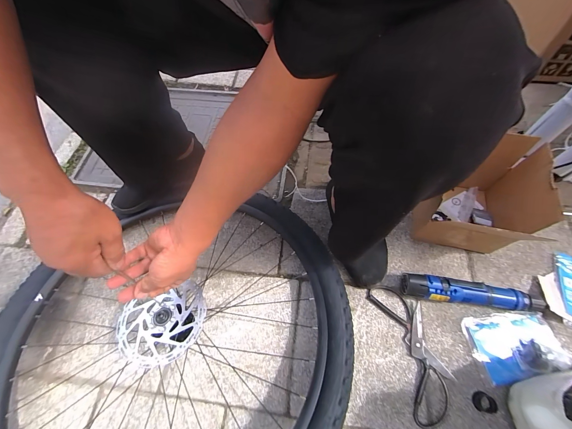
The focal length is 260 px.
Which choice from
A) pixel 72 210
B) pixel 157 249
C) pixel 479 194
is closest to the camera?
pixel 72 210

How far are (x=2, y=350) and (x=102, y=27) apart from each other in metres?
0.575

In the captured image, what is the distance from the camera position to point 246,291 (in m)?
0.567

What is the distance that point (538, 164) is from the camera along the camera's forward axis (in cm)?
48.8

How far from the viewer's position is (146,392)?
1.614 ft

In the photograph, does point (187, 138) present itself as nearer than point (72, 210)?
No

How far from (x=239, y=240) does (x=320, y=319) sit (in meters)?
0.268

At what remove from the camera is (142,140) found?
0.548 meters

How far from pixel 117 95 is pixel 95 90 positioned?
35 mm

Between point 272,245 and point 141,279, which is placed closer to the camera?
point 141,279

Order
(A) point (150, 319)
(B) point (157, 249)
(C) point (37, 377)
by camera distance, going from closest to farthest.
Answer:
(B) point (157, 249) < (A) point (150, 319) < (C) point (37, 377)

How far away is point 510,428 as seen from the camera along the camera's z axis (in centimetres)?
44.2

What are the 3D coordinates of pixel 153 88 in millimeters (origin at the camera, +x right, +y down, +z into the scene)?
(-237, -223, 458)

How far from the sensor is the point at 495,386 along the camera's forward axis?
0.475 meters

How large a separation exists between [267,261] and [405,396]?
14.62 inches

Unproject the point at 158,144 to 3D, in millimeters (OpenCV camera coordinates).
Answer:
(-292, -158, 587)

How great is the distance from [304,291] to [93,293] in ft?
1.573

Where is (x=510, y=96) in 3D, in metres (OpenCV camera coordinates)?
(0.141, -0.074, 0.161)

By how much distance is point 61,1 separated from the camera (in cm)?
29.2

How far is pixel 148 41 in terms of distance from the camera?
38.2 cm

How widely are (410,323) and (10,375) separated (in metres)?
0.745

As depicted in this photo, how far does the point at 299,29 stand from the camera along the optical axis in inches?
7.55
